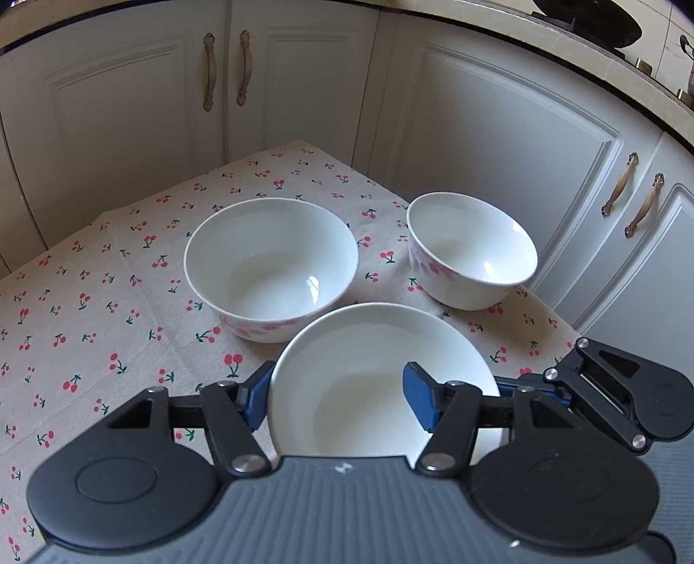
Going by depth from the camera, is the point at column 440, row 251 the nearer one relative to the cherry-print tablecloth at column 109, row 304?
no
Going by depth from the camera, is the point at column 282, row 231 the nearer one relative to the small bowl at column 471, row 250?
yes
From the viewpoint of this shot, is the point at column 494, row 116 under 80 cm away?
yes
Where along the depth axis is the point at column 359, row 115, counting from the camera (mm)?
751 mm
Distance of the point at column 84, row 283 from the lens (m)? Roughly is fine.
0.22 m
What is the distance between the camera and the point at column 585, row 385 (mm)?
121 mm
